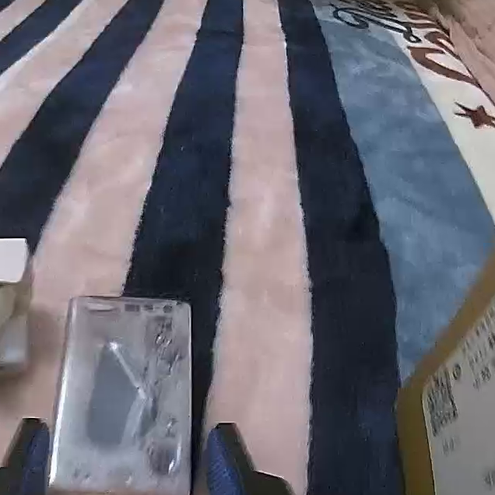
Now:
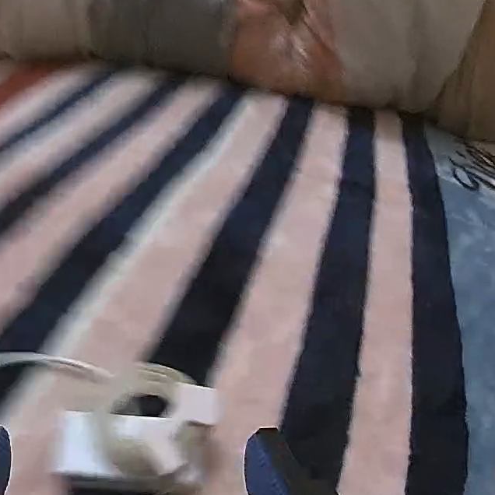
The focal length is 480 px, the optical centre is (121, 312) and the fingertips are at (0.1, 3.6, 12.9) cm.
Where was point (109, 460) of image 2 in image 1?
out of view
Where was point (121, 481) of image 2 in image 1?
out of view
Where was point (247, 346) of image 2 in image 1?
[82, 195]
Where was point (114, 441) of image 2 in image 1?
out of view
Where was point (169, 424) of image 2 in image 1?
out of view
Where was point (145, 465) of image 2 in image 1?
out of view
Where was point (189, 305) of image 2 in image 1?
[13, 165]
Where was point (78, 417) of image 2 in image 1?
out of view
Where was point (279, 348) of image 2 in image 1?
[121, 190]
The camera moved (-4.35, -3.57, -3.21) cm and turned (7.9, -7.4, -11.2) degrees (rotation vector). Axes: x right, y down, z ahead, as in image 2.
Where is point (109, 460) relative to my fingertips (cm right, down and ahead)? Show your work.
Same point in image 1: out of view, so can't triangulate
Estimated depth ≈ 16.4 cm
Right of the camera = (x - centre x) · depth / focal length = (109 - 121) · 16.4 / 480 = -0.4 cm
Down from the camera = (y - centre y) · depth / focal length = (460 - 312) · 16.4 / 480 = 5.1 cm
Offset = (right, down, depth) - fingertips = (-0.4, 5.1, 16.4) - (0.1, 3.6, 12.9) = (-0.5, 1.5, 3.5) cm
Would closing now pinch that exact spot? no
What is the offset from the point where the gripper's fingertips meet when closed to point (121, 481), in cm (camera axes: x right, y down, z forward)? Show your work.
Same point in image 1: out of view, so can't triangulate
Estimated depth ≈ 16.4 cm
Right of the camera ≈ 0.0 cm
Down from the camera ≈ 6.0 cm
Offset = (right, down, depth) - fingertips = (0.0, 6.0, 16.4) - (0.1, 3.6, 12.9) = (-0.1, 2.4, 3.5) cm
Would closing now pinch that exact spot? no
